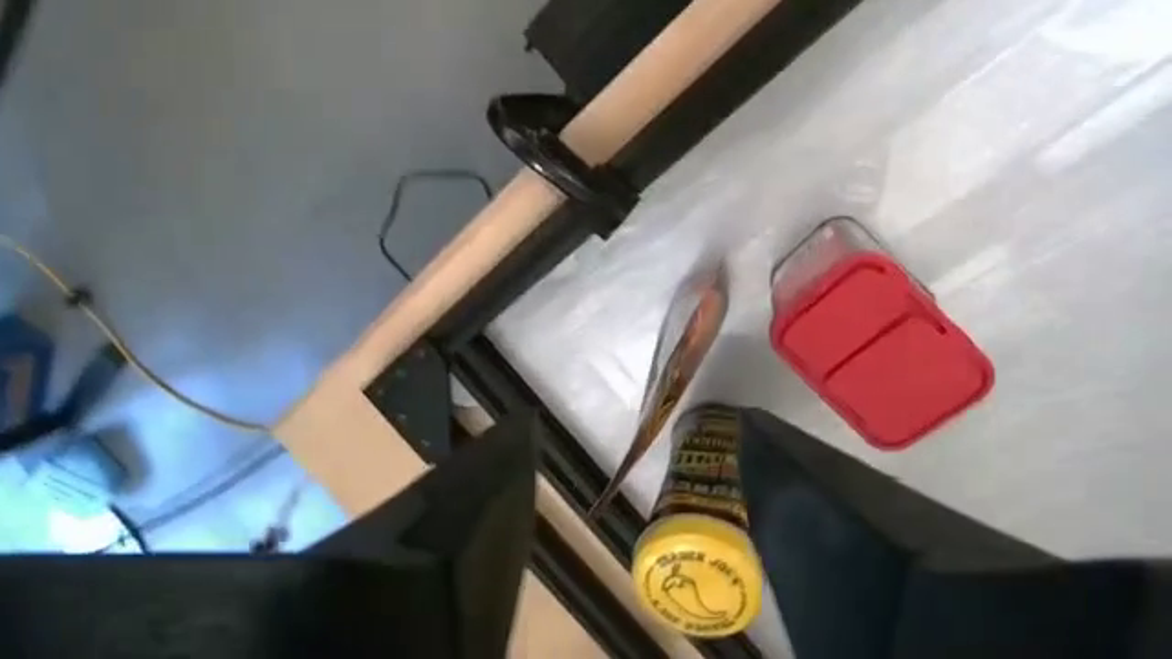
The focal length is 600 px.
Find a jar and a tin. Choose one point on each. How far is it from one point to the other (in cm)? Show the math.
Jar: at (696, 548), depth ≈ 21.3 cm
Tin: at (879, 357), depth ≈ 19.8 cm
Gap across the image ≈ 9.0 cm
Depth gap = 21.3 - 19.8 = 1.5 cm
Total distance = sqrt(gap across the image^2 + depth gap^2) = sqrt(9.0^2 + 1.5^2) = 9.1 cm
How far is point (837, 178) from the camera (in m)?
0.257
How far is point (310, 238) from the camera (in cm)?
134.5
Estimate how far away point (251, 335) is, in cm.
150.5
